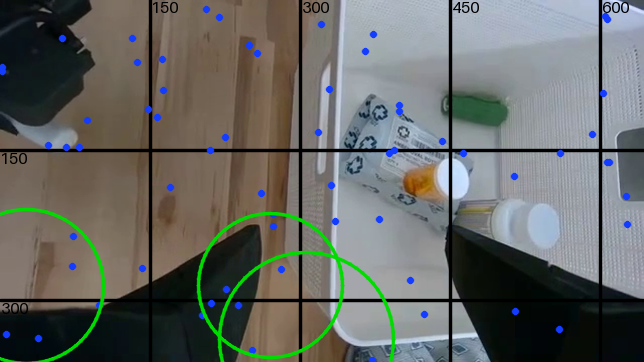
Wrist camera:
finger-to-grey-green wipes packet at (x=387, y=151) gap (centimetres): 30.9
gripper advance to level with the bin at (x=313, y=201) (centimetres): 13.5
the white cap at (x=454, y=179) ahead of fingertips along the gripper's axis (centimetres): 23.4
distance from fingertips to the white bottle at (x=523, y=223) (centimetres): 32.9
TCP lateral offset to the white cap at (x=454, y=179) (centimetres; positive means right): 12.5
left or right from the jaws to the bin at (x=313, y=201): left
